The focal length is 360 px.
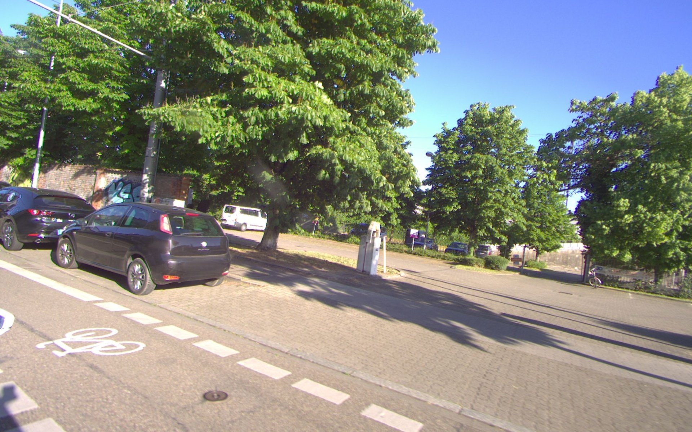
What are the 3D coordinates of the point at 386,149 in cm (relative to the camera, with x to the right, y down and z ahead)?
(127, -236, 1145)

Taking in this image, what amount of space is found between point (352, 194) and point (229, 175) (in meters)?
5.98

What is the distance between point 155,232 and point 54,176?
539 inches

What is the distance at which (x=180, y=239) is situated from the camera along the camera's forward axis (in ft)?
19.6

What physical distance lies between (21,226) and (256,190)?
5977 millimetres

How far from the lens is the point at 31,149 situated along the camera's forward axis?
17.2 m

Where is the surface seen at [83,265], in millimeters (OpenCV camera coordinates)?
(-5725, 833, 7693)

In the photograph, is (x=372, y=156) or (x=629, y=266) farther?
(x=629, y=266)

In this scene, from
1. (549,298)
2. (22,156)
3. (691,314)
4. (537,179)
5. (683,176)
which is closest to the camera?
(549,298)

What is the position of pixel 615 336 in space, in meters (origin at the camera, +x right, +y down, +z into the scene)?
(5.38, 2.15, 7.16)

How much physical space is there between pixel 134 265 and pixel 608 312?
12.7 metres

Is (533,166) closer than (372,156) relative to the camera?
No

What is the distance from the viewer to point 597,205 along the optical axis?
22929 millimetres

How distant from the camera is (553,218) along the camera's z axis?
148ft

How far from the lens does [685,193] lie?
63.7 feet

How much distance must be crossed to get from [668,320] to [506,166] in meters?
15.0

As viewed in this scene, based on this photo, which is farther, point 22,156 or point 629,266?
point 629,266

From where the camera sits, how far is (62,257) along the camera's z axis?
23.6 feet

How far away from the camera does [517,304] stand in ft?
31.7

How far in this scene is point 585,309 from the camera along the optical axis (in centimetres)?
1083

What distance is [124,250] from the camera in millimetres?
6116

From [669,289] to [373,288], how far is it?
22.6m

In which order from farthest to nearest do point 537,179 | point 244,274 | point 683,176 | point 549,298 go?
1. point 537,179
2. point 683,176
3. point 549,298
4. point 244,274
